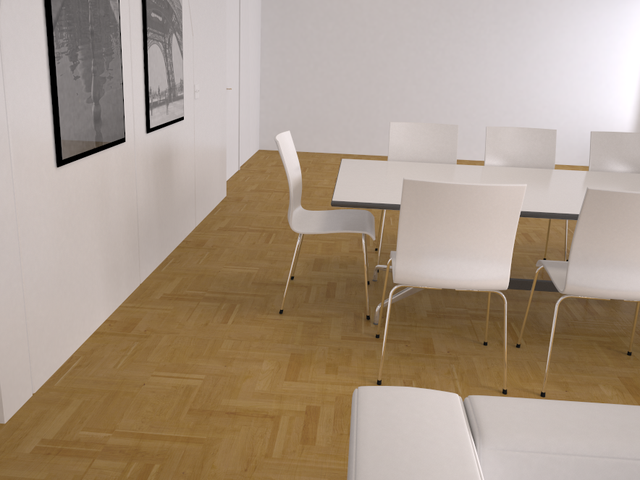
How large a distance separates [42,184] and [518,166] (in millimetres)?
3110

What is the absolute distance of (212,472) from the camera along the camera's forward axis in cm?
219

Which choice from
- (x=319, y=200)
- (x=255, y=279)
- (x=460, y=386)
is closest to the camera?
(x=460, y=386)

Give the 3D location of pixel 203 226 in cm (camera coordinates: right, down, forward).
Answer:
(-92, -10, 510)

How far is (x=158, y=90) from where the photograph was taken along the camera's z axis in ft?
12.8

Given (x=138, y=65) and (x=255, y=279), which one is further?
(x=255, y=279)

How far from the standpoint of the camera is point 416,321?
11.4ft

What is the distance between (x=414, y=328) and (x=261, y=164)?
15.9 ft

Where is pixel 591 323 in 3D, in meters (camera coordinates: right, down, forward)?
(1.49, 0.46, 3.55)

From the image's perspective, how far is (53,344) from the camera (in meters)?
2.76

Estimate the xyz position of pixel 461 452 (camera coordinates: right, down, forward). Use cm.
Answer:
(20, 30, 92)

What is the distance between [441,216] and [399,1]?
257 inches

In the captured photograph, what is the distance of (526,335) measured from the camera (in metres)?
3.37

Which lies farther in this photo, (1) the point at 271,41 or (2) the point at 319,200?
(1) the point at 271,41

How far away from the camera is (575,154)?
8711 mm

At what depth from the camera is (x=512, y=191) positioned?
2480mm

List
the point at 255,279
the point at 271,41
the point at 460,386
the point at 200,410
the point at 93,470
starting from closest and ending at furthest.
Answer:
the point at 93,470 < the point at 200,410 < the point at 460,386 < the point at 255,279 < the point at 271,41

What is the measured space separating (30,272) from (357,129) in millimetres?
6723

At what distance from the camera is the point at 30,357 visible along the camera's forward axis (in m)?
2.57

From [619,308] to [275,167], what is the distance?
4721 millimetres

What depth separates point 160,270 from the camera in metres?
4.09

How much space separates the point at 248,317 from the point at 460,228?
1.36m

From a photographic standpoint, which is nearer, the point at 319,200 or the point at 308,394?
the point at 308,394
